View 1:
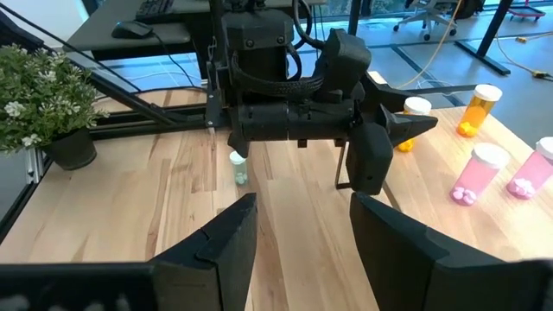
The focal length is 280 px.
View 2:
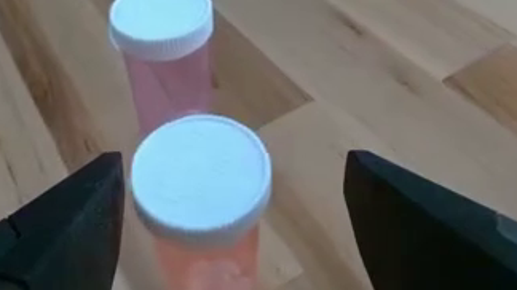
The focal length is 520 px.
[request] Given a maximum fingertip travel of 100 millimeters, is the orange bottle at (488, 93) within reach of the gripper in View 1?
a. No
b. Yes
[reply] a.
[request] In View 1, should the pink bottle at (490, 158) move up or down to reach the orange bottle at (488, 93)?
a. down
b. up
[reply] b.
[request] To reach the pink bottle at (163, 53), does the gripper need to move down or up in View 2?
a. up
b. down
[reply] a.
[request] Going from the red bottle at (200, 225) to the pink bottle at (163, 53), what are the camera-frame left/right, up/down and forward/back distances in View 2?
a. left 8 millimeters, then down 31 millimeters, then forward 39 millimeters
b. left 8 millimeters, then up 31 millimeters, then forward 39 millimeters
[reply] b.
